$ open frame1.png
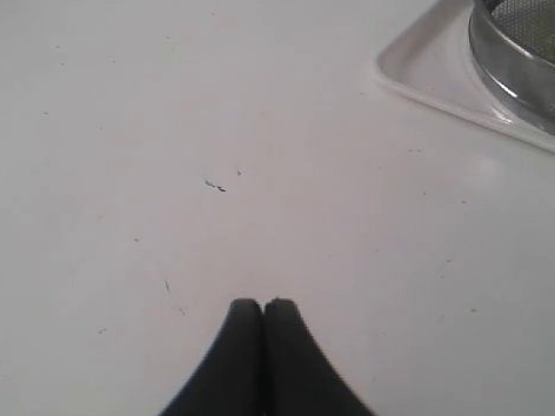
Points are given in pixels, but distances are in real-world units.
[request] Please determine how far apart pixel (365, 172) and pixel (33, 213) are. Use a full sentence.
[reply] The actual distance between pixel (365, 172) and pixel (33, 213) is close to 181 millimeters.
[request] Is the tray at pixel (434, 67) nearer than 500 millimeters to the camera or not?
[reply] yes
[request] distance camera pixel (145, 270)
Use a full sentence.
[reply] The depth at pixel (145, 270) is 278 millimeters.
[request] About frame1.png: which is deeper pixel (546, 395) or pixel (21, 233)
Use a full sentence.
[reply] Between pixel (546, 395) and pixel (21, 233), the more distant from the lens is pixel (21, 233).
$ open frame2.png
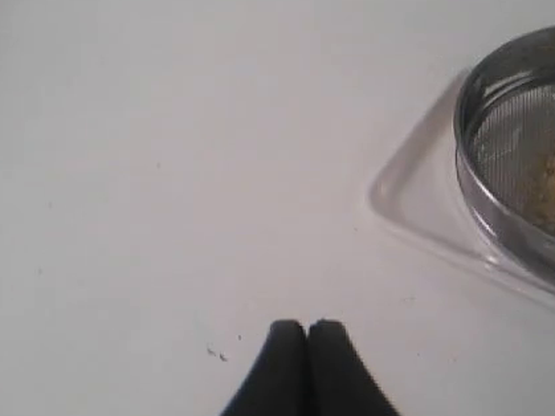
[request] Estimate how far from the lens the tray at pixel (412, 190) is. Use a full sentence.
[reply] The tray at pixel (412, 190) appears at a camera distance of 445 millimeters.
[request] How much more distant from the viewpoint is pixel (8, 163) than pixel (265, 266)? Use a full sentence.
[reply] The depth of pixel (8, 163) exceeds that of pixel (265, 266) by 89 millimeters.
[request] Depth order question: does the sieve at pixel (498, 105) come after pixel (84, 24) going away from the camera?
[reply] no
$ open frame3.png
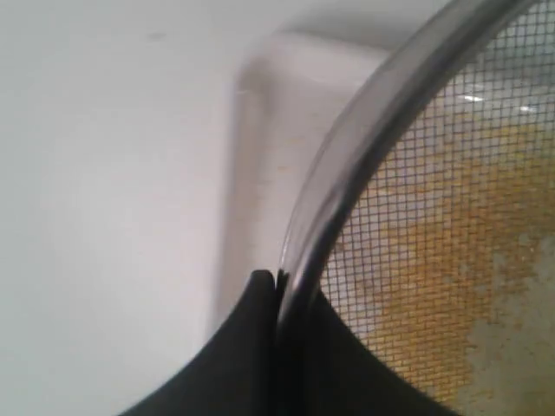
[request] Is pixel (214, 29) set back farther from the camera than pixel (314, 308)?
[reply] yes
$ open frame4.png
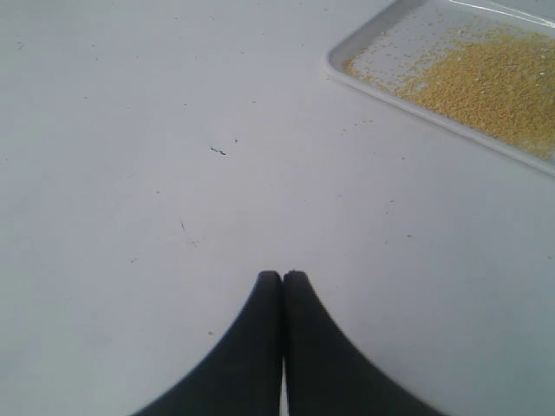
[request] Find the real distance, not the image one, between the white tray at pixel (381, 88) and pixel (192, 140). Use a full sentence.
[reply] Going straight from the white tray at pixel (381, 88) to pixel (192, 140) covers 161 millimeters.
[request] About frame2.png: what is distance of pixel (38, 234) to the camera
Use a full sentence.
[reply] Along the camera's viewing axis, pixel (38, 234) is 448 millimeters out.
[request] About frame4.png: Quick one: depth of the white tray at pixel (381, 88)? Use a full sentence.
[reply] From the lens, the white tray at pixel (381, 88) is about 354 millimeters away.
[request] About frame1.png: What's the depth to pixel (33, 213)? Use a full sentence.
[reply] From where the picture was taken, pixel (33, 213) is about 307 millimeters away.
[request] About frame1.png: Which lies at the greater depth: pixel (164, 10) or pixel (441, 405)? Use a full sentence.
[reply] Checking pixel (164, 10) against pixel (441, 405), the farther from the camera turns out to be pixel (164, 10).
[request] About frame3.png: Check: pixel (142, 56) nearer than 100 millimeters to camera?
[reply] no
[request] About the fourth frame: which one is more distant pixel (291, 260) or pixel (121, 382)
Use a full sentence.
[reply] Of the pair pixel (291, 260) and pixel (121, 382), the one farther out is pixel (291, 260).
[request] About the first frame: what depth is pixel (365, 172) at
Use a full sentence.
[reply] Pixel (365, 172) lies at roughly 323 millimeters from the camera.
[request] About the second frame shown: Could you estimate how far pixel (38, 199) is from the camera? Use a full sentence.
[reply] The estimated depth of pixel (38, 199) from the camera is 471 millimeters.
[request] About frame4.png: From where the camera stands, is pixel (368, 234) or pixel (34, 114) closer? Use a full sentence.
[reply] Looking at pixel (368, 234) and pixel (34, 114), what sits nearer the lens is pixel (368, 234).
